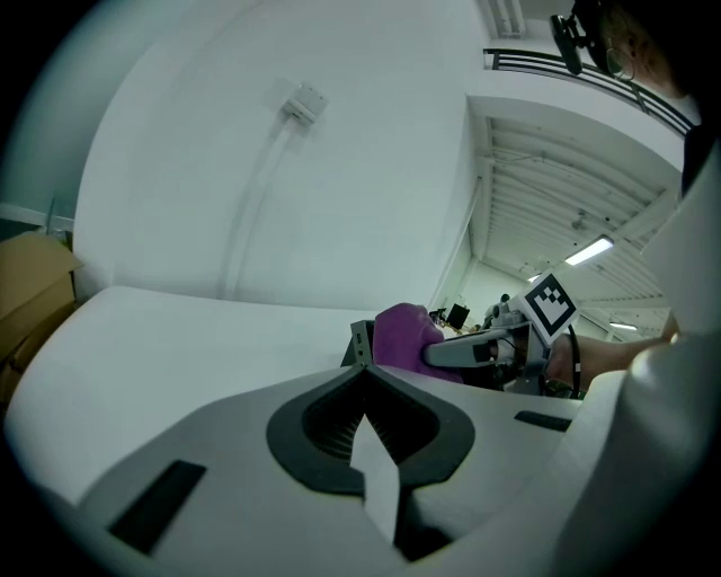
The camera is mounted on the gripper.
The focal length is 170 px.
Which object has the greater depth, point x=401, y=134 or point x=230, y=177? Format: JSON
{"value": "point x=401, y=134"}
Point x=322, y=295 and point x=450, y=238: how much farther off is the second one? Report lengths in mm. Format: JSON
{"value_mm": 1012}
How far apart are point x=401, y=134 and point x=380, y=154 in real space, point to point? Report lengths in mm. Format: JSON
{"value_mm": 169}
